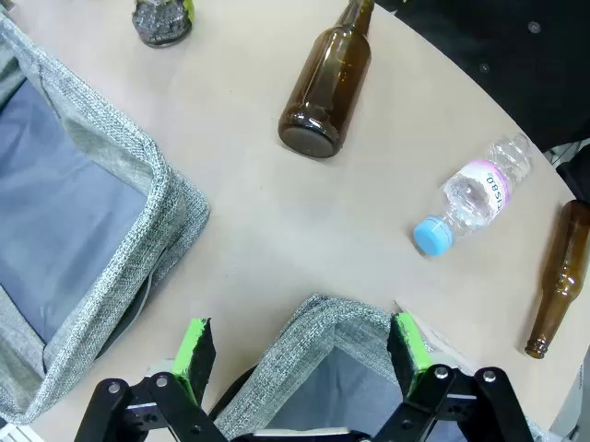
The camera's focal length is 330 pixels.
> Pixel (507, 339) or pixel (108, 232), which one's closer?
pixel (108, 232)
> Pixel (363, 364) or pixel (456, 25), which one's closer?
pixel (363, 364)
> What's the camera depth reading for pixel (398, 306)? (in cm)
approx. 27.4 cm
